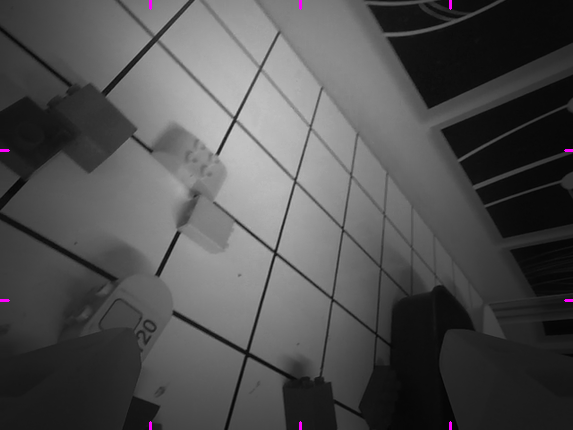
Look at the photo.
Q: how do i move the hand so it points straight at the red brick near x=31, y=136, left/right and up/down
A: The offset is 5.6 inches left and 1.0 inches up.
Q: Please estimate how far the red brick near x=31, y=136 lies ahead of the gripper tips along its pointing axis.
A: 4.9 inches ahead.
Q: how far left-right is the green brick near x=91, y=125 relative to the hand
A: Looks like 4.7 inches left.
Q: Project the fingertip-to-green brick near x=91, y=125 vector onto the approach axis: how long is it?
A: Still 5.7 inches.
